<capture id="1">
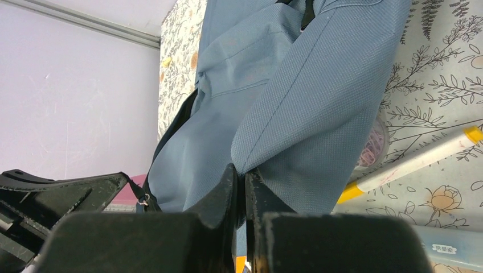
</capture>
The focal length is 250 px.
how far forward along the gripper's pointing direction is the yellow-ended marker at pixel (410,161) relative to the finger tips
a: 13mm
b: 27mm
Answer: b: 27mm
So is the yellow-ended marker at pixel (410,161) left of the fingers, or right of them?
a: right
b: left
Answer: a: right
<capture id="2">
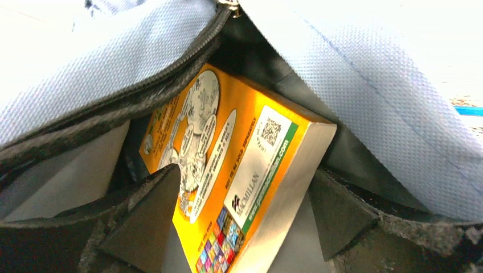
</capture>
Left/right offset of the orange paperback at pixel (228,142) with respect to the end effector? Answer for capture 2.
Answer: Left 9mm
